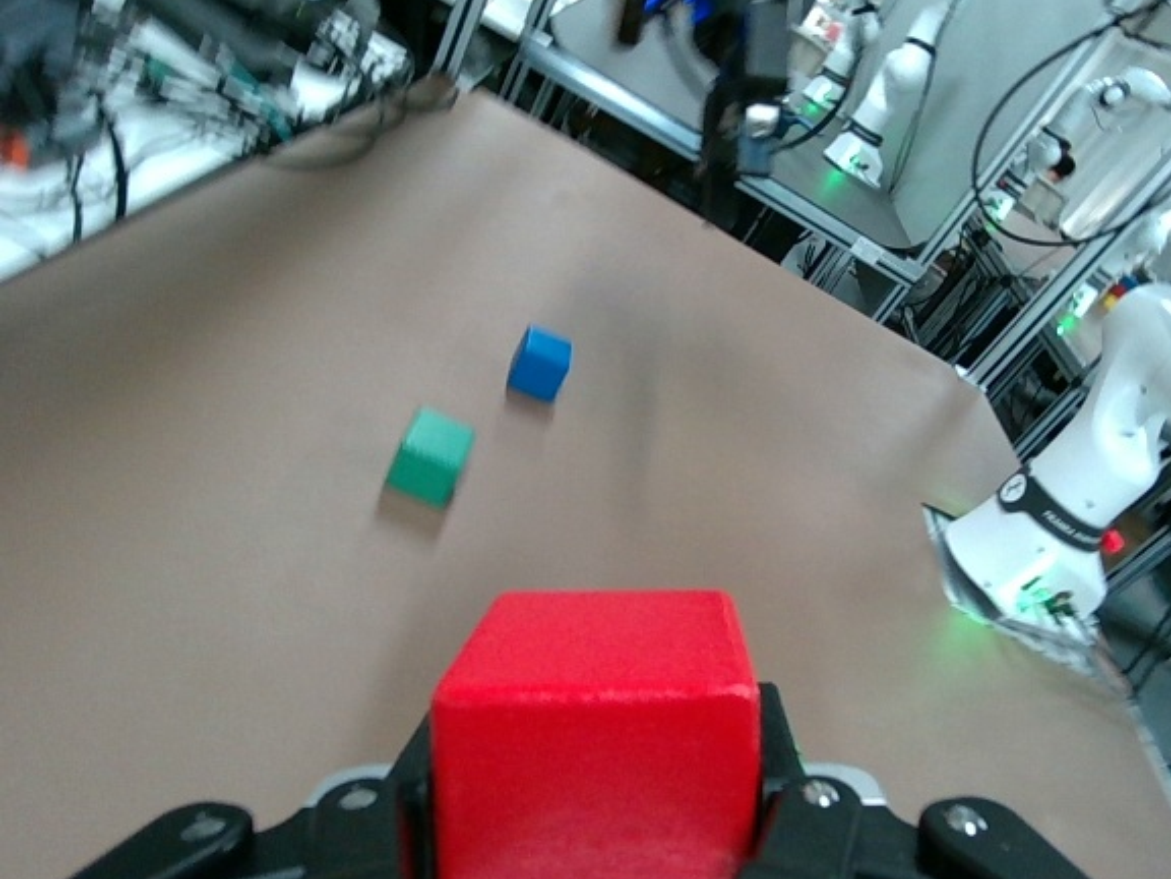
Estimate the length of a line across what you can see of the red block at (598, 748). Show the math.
True size ~ 4.8 cm
Endpoints: (434, 748), (757, 748)
Size in the image = 757 - 434 = 323 px
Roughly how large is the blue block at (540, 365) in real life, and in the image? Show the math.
True size ~ 6.8 cm
Endpoints: (528, 395), (553, 335)
Size in the image = sqrt((553 - 528)**2 + (395 - 335)**2) = 65 px
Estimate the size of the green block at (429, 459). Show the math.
True size ~ 6.8 cm
Endpoints: (414, 495), (448, 419)
Size in the image = sqrt((448 - 414)**2 + (495 - 419)**2) = 83 px
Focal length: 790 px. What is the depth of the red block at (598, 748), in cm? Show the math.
Depth = focal length * true size / size in the image = 790 * 4.8 / 323 = 11.7 cm
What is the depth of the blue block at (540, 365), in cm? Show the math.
Depth = focal length * true size / size in the image = 790 * 6.8 / 65 = 82.6 cm
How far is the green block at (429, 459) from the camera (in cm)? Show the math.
Depth = focal length * true size / size in the image = 790 * 6.8 / 83 = 64.7 cm
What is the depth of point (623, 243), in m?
1.285
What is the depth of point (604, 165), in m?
1.543
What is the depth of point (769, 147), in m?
0.644
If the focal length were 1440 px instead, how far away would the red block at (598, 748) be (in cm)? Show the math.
Depth = focal length * true size / size in the image = 1440 * 4.8 / 323 = 21.4 cm
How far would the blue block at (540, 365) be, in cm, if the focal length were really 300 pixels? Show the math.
Depth = focal length * true size / size in the image = 300 * 6.8 / 65 = 31.4 cm
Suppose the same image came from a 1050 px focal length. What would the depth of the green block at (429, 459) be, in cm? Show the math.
Depth = focal length * true size / size in the image = 1050 * 6.8 / 83 = 86.0 cm
